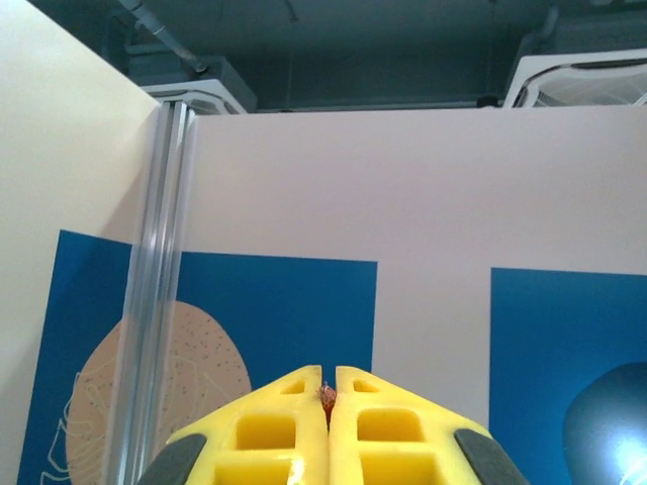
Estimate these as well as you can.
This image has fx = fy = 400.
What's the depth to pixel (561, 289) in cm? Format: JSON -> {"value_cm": 41.3}
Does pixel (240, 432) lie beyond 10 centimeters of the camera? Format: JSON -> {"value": false}
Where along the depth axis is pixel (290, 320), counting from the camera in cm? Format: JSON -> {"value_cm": 46.6}
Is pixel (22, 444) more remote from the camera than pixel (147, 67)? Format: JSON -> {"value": false}
